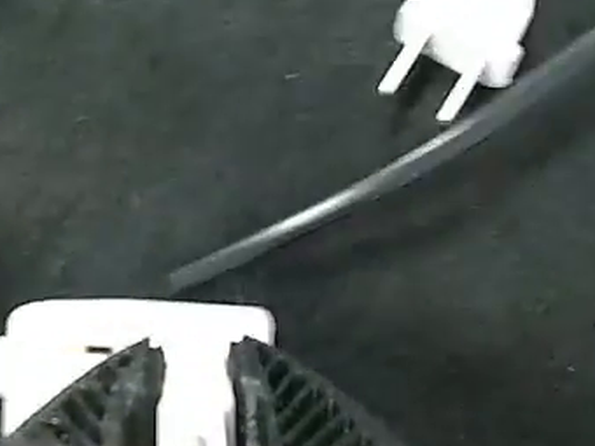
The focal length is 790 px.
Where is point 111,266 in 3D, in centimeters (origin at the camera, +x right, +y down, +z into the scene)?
(-4.0, 0.9, 16.9)

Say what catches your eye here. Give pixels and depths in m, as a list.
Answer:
- loose white two-prong plug [469,25]: 0.155 m
- white outlet socket [86,348]: 0.150 m

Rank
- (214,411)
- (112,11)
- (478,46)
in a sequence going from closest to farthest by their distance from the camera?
(214,411), (478,46), (112,11)

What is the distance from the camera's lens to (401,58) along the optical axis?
0.525ft

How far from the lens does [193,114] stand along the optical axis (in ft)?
0.560

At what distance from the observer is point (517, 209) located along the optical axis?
163 millimetres

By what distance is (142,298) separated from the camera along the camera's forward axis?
167 millimetres

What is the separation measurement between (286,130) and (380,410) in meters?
0.061

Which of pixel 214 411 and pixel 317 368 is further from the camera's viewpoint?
pixel 317 368

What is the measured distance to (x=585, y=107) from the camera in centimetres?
16.3

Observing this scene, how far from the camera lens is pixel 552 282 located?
16.1 cm

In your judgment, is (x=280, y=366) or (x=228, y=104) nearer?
(x=280, y=366)

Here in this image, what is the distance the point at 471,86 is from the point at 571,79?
0.86 inches

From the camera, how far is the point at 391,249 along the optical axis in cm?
16.4

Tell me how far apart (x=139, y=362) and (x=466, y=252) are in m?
0.074

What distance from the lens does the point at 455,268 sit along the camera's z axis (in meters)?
0.162

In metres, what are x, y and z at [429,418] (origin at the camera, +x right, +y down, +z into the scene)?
(0.027, 0.040, 0.160)

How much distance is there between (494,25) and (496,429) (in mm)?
79
